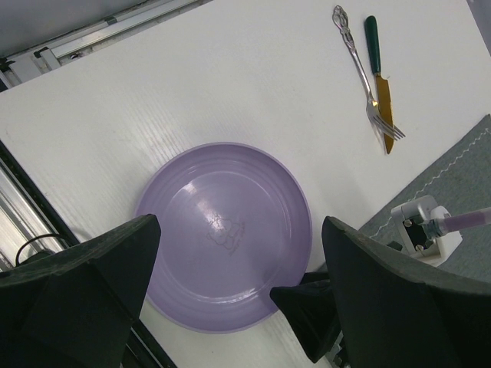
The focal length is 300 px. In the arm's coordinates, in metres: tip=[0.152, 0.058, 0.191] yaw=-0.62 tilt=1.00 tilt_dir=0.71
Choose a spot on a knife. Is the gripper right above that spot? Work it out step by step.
Knife: at (370, 22)
Going straight down, the gripper lands at: (186, 212)
Offset right in the image ~ 0.252 m
Offset up in the image ~ 0.268 m
Image right, in the arm's axes = (cos(yaw), sin(yaw)) = (cos(-0.62), sin(-0.62)) = (0.814, -0.581)
Image up, in the arm's axes = (-sin(yaw), cos(yaw)) = (0.581, 0.814)
Move = offset right * image right + offset up * image up = 0.252 * (0.814, -0.581) + 0.268 * (0.581, 0.814) = (0.361, 0.072) m
New position = tip + move = (0.152, 0.058) + (0.361, 0.072) = (0.513, 0.130) m
Length of the move = sqrt(0.361**2 + 0.072**2) = 0.368 m
Lined up (within 0.02 m)? 0.368 >= 0.02, so no
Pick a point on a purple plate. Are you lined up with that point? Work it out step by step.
Purple plate: at (229, 206)
Going straight down, the gripper lands at: (186, 212)
Offset right in the image ~ 0.048 m
Offset up in the image ~ 0.007 m
Image right, in the arm's axes = (cos(yaw), sin(yaw)) = (cos(-0.62), sin(-0.62)) = (0.814, -0.581)
Image up, in the arm's axes = (-sin(yaw), cos(yaw)) = (0.581, 0.814)
Move = offset right * image right + offset up * image up = 0.048 * (0.814, -0.581) + 0.007 * (0.581, 0.814) = (0.043, -0.022) m
New position = tip + move = (0.152, 0.058) + (0.043, -0.022) = (0.195, 0.036) m
Length of the move = sqrt(0.043**2 + (-0.022)**2) = 0.048 m
Lined up (within 0.02 m)? 0.048 >= 0.02, so no
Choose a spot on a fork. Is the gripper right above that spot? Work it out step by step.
Fork: at (340, 17)
Going straight down, the gripper lands at: (186, 212)
Offset right in the image ~ 0.205 m
Offset up in the image ~ 0.270 m
Image right, in the arm's axes = (cos(yaw), sin(yaw)) = (cos(-0.62), sin(-0.62)) = (0.814, -0.581)
Image up, in the arm's axes = (-sin(yaw), cos(yaw)) = (0.581, 0.814)
Move = offset right * image right + offset up * image up = 0.205 * (0.814, -0.581) + 0.270 * (0.581, 0.814) = (0.324, 0.101) m
New position = tip + move = (0.152, 0.058) + (0.324, 0.101) = (0.476, 0.159) m
Length of the move = sqrt(0.324**2 + 0.101**2) = 0.339 m
Lined up (within 0.02 m)? 0.339 >= 0.02, so no
